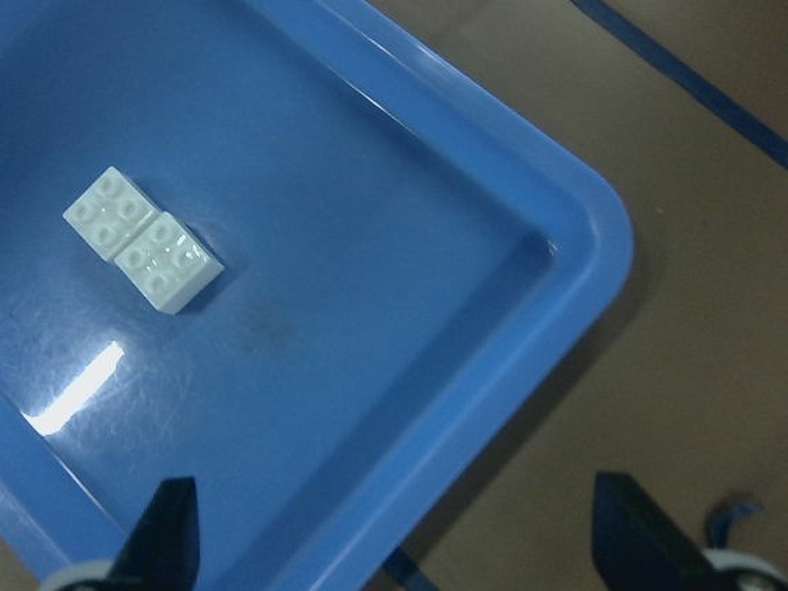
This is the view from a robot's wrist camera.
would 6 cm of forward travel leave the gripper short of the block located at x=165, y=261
Yes.
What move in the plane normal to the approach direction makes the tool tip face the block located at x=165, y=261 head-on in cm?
left by 9.1 and up by 4.4
